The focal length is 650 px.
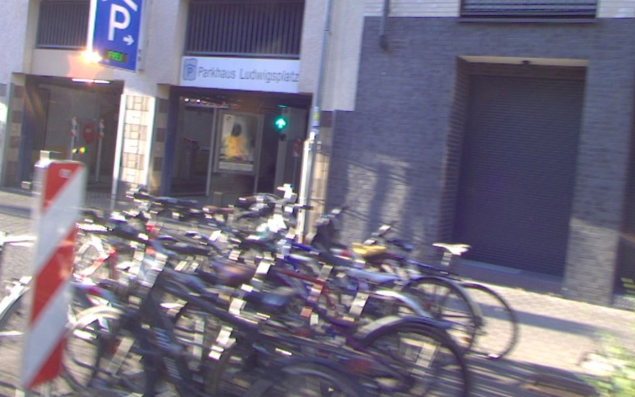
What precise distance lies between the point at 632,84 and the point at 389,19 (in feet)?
11.0

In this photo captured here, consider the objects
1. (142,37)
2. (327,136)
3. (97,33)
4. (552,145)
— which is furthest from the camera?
(142,37)

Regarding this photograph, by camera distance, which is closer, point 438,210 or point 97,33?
point 438,210

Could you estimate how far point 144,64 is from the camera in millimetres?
11428

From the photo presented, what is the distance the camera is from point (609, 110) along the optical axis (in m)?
7.62

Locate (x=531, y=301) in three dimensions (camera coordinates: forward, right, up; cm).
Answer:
(767, 256, -119)

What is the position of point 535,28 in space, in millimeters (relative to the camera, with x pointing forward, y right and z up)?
(8077, 2810, 2109)

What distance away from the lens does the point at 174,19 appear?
36.7 feet

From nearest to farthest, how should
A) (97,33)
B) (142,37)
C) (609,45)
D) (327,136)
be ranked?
(609,45) → (327,136) → (97,33) → (142,37)

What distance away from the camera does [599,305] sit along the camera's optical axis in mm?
7724

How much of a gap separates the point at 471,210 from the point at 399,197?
1.08 m

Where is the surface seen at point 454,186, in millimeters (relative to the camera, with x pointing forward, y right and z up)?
(9144, 1958, 161)

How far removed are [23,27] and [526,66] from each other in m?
10.1

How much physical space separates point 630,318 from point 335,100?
484 centimetres

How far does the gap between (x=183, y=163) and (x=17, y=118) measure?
517 cm

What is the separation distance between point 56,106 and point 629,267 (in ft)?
54.3

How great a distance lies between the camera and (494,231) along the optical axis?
29.6ft

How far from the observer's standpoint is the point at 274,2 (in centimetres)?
1182

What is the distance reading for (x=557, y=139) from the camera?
854 centimetres

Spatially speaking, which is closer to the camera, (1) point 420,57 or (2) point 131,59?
(1) point 420,57

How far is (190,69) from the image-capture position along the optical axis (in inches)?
438

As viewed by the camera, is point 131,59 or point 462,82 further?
point 131,59

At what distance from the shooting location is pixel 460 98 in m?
8.98
